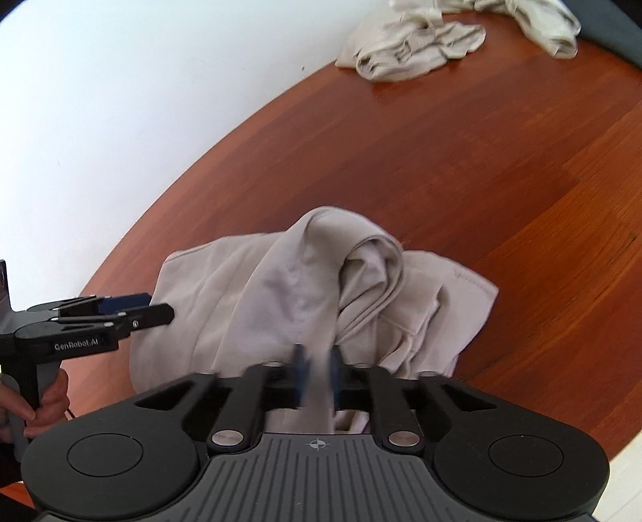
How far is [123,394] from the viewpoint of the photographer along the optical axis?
362 millimetres

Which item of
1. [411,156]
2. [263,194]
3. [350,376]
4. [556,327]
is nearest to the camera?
[350,376]

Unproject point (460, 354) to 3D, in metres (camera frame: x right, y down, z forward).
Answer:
(0.091, 0.047, 0.173)

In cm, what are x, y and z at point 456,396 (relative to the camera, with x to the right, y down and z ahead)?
(4.0, 3.3, 7.5)

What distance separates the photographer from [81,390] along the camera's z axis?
47.6 cm

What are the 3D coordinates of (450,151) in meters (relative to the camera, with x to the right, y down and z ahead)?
(0.127, -0.125, 0.247)

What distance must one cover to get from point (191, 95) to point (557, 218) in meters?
0.579

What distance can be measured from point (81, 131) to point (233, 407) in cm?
63.1

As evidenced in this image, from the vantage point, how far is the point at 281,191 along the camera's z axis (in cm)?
35.2

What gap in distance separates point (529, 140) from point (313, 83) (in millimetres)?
397

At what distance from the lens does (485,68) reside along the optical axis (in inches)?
10.57

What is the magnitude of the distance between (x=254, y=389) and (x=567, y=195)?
9.95 inches

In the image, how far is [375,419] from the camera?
2.54 inches

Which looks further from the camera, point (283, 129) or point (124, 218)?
point (124, 218)

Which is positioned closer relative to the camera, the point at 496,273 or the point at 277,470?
the point at 277,470

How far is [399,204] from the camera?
252mm

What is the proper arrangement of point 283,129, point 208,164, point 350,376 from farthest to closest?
point 208,164 > point 283,129 > point 350,376

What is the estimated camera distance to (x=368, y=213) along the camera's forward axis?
0.266 m

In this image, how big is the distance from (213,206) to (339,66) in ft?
1.092

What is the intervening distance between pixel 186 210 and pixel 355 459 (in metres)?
0.512

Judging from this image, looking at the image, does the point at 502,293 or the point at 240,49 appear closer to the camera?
the point at 502,293

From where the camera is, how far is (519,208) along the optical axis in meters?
0.188

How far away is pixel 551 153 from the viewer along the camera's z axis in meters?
0.186
